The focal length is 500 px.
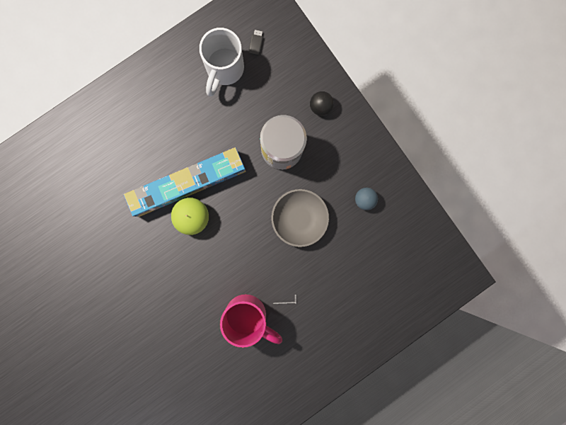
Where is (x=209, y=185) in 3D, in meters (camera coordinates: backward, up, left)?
(-0.869, 0.048, 0.128)

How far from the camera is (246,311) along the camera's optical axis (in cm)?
87.9

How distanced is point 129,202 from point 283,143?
28.4cm

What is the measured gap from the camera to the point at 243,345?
790 millimetres

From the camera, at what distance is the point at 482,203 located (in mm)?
1617

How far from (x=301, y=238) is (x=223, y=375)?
0.911 ft

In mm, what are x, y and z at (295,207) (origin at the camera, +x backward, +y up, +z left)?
(-890, 9, -22)

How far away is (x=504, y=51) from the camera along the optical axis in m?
1.64

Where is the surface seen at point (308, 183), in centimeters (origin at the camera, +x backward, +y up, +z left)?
(-89.6, 5.3, -4.5)

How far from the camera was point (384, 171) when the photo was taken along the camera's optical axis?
0.90m

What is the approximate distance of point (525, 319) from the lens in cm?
160.5

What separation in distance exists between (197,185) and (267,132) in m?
0.16

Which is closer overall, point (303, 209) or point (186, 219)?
point (186, 219)

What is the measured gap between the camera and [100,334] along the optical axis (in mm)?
875

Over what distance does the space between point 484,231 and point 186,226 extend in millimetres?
1128

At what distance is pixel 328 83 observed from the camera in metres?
0.91

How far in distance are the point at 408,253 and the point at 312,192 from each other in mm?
209

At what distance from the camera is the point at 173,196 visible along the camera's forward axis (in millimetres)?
849

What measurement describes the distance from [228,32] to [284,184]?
0.27 metres
